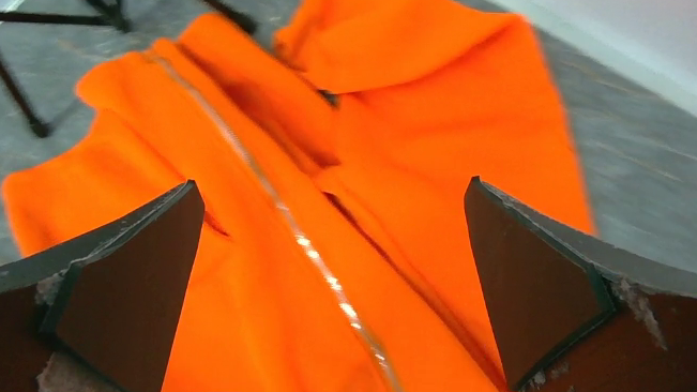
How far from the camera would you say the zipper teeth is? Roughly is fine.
40 centimeters.

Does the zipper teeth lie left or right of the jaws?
Left.

